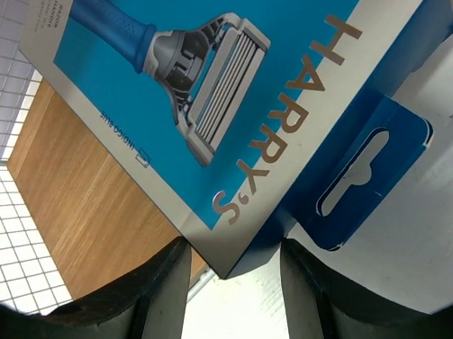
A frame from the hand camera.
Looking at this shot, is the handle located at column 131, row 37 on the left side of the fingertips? Yes.
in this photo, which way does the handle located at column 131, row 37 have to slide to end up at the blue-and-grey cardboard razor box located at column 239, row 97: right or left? Right.
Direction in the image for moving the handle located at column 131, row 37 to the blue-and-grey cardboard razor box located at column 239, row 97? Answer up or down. Down.
